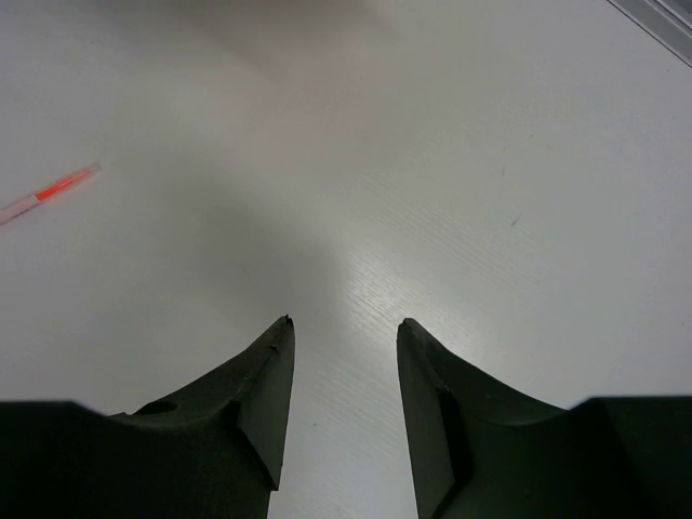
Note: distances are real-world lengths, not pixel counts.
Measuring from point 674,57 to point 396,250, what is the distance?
0.314m

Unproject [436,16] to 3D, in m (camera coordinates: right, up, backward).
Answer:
(0.072, 0.216, -0.368)

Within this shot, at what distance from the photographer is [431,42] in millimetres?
367

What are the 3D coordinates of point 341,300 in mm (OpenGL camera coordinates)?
(-11, -30, -361)

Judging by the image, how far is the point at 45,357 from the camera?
344 millimetres

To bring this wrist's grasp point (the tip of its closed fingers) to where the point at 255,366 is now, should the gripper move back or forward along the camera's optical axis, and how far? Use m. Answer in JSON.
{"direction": "back", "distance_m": 0.050}

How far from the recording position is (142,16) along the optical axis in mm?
349

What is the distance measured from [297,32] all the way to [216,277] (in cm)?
21.8

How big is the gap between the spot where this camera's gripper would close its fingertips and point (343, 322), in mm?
214

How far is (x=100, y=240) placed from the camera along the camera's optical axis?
0.346 m

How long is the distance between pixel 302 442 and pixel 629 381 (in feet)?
0.977

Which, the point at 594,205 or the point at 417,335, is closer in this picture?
the point at 417,335

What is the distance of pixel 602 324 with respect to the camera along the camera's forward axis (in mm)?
379

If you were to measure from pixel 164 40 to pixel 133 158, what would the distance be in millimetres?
102

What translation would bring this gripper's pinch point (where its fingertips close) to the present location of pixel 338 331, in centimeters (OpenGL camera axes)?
(-1.0, -3.5, -21.2)

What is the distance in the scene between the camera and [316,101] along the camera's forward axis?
360mm

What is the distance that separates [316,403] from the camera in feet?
1.181

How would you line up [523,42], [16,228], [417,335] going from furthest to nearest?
[523,42] > [16,228] > [417,335]

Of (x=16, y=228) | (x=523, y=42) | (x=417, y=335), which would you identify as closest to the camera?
(x=417, y=335)

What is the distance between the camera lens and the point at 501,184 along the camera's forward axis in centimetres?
37.2

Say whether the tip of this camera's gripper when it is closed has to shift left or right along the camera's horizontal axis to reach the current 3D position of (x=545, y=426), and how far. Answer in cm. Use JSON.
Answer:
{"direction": "right", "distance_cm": 2.2}

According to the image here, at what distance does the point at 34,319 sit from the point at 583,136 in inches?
19.45

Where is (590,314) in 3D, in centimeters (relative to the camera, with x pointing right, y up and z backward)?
(21.2, -4.4, -37.8)

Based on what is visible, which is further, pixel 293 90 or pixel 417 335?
pixel 293 90

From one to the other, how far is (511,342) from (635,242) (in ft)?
0.478

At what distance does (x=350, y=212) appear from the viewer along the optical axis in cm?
36.2
